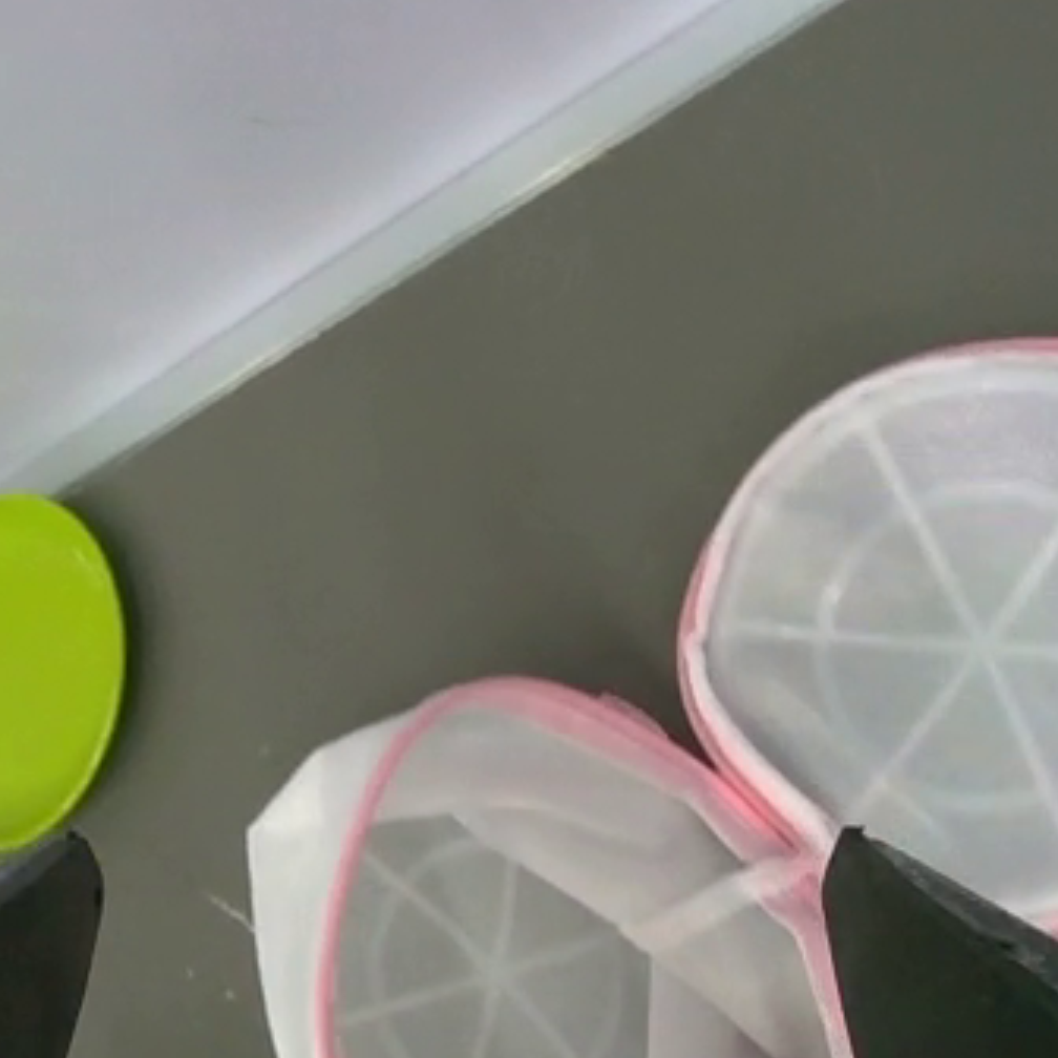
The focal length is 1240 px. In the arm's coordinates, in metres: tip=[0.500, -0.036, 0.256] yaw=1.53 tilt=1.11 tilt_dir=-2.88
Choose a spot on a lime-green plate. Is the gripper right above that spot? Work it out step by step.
Lime-green plate: at (4, 643)
Where the gripper would land: (886, 875)
Error right in the image ≈ -0.363 m
Error up in the image ≈ 0.096 m
Image right, in the arm's axes = (cos(yaw), sin(yaw)) = (cos(1.53), sin(1.53)) = (0.041, 0.999)
Image up, in the arm's axes = (-sin(yaw), cos(yaw)) = (-0.999, 0.041)
Move = error right × image right + error up × image up = -0.363 × (0.041, 0.999) + 0.096 × (-0.999, 0.041) = (-0.111, -0.359) m
New position = tip + move = (0.500, -0.036) + (-0.111, -0.359) = (0.389, -0.395) m
Length of the move = √((-0.111)² + (-0.359)²) = 0.376 m
Lined up (within 0.02 m)? 0.376 ≥ 0.02, so no
